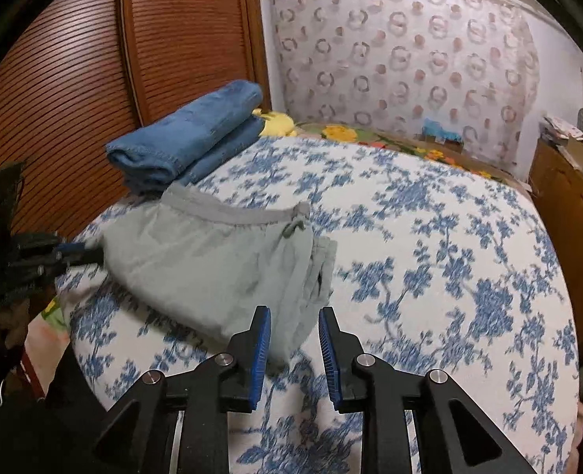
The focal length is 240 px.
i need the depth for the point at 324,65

~169.2 cm

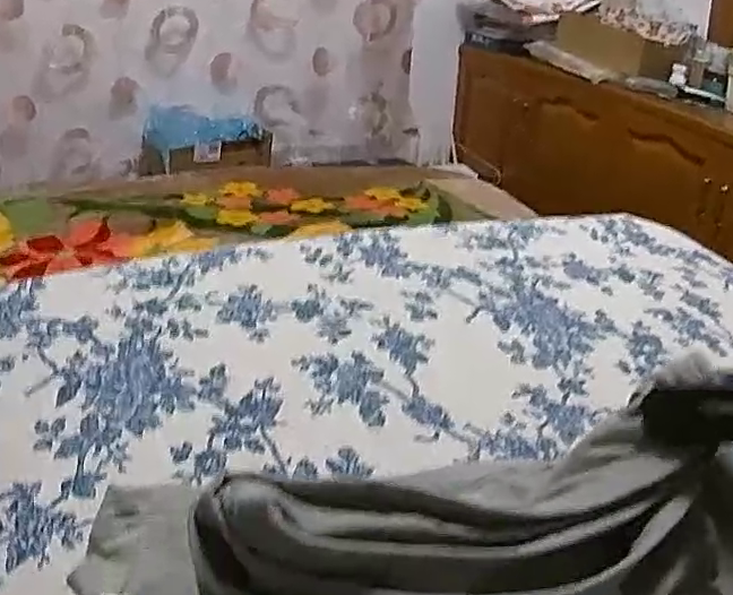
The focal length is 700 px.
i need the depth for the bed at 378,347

~33.1 cm

